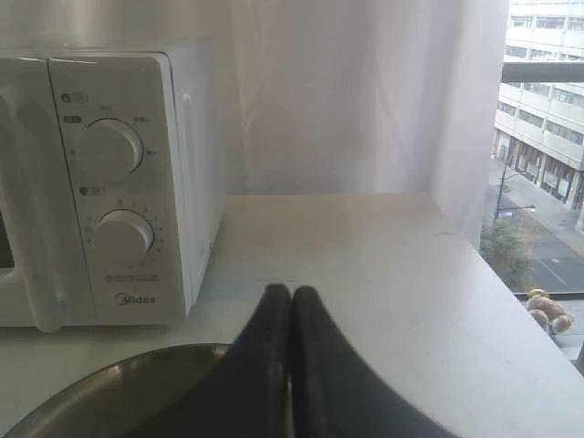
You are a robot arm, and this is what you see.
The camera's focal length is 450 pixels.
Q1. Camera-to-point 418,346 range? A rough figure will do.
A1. 40 centimetres

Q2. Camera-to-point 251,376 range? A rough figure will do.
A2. 7 centimetres

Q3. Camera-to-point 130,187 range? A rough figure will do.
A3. 36 centimetres

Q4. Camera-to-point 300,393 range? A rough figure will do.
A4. 8 centimetres

